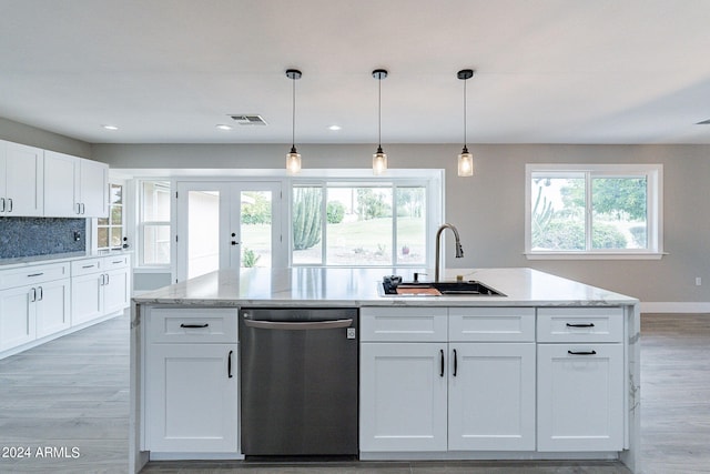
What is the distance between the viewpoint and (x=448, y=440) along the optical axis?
181 centimetres

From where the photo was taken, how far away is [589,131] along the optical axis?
14.1 feet

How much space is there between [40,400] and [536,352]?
11.0 ft

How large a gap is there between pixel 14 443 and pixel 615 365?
3.38 metres

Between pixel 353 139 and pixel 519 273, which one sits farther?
pixel 353 139

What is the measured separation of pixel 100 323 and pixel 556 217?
6387 mm

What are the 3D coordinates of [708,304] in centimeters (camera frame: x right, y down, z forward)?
(502, 96, 500)

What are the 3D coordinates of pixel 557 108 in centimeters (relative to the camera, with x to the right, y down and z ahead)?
(199, -127, 347)

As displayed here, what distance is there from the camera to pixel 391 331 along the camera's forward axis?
182 centimetres

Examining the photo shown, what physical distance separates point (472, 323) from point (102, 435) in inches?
90.1

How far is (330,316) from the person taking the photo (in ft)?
5.96

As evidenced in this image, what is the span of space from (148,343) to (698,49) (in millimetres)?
3823

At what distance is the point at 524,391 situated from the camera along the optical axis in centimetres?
180

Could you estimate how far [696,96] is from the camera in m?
3.15

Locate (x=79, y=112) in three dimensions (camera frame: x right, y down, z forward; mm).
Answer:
(-2848, -1284, 3639)

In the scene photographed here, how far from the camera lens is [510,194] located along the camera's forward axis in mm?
4961

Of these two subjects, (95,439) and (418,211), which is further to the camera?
(418,211)

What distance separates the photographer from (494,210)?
496 centimetres

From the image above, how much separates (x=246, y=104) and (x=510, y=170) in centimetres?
361

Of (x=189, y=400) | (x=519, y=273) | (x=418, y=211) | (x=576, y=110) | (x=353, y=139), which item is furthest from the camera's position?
(x=418, y=211)

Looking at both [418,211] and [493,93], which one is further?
[418,211]

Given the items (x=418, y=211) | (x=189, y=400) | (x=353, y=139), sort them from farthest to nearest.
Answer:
(x=418, y=211)
(x=353, y=139)
(x=189, y=400)

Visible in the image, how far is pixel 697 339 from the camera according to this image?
3.84m
